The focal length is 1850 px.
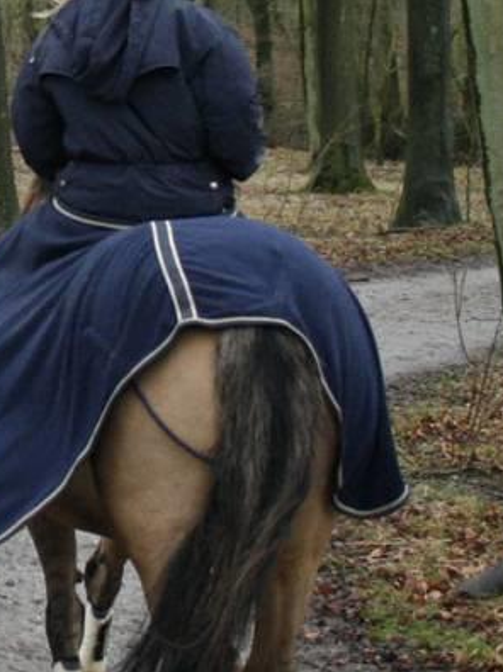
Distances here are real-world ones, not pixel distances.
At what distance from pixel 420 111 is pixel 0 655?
14.2 meters

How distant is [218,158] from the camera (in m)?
4.36

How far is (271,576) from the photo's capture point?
12.9 feet

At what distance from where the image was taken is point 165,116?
14.1 feet

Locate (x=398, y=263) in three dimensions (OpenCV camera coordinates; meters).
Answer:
(1.36, -0.67, 17.13)

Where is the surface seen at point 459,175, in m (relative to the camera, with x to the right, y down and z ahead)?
(2.72, -2.10, 24.15)

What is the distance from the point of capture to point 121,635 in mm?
6378

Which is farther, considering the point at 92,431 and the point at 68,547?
the point at 68,547

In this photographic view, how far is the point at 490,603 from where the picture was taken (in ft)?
21.9

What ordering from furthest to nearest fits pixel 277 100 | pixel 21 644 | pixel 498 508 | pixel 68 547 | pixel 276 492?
pixel 277 100
pixel 498 508
pixel 21 644
pixel 68 547
pixel 276 492

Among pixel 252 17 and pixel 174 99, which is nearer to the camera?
pixel 174 99

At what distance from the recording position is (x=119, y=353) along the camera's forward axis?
12.8 ft

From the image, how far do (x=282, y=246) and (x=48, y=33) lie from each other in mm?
848

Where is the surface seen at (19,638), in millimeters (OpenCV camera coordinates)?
(-767, 1000, 6167)

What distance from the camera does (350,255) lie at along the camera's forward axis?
681 inches

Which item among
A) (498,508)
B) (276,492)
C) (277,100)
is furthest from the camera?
(277,100)

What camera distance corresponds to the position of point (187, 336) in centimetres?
385

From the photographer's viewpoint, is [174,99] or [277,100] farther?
[277,100]

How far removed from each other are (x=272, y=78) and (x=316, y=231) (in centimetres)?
1830

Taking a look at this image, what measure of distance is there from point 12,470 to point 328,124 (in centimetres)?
1949

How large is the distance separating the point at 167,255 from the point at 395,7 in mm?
30807

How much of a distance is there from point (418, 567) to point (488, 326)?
6522 millimetres

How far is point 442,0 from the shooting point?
19.2 m
